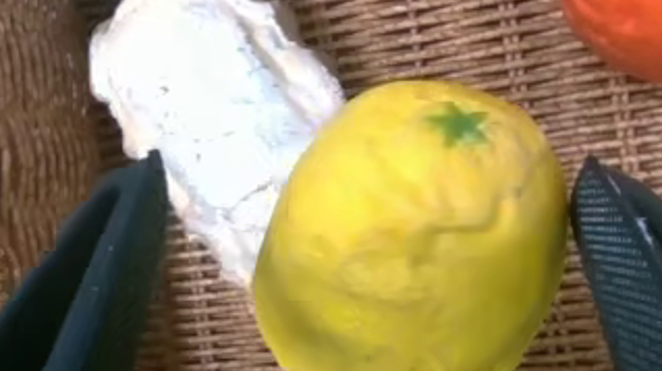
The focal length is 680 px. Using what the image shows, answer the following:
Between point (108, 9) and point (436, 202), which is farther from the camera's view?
point (108, 9)

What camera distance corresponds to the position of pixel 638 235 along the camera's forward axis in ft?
0.331

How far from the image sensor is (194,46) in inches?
7.52

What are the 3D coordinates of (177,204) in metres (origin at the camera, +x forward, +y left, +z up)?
(0.199, 0.045, -0.006)

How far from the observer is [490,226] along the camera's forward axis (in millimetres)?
110

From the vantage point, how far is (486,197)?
0.361ft

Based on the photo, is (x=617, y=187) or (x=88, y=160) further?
(x=88, y=160)

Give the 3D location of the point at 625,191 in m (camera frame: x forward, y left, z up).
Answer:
(0.111, -0.048, -0.001)

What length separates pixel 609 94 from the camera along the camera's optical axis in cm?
20.5

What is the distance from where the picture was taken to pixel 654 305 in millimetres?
94

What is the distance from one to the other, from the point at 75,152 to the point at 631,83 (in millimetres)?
177

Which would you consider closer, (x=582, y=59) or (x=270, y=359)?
(x=582, y=59)

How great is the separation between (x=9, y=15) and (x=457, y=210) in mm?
159

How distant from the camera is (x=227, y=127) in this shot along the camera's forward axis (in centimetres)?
18.7

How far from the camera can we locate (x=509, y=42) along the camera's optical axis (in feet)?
0.692

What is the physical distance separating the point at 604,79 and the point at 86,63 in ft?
0.561

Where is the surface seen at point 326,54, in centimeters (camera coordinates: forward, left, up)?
(22.4, 0.1, 4.3)

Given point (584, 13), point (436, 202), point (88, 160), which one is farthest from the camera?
point (88, 160)

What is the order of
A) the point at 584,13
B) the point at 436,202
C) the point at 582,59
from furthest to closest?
the point at 582,59 > the point at 584,13 > the point at 436,202

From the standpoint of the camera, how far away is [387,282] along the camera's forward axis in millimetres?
108

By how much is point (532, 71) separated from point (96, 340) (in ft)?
0.544

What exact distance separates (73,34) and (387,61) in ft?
0.352
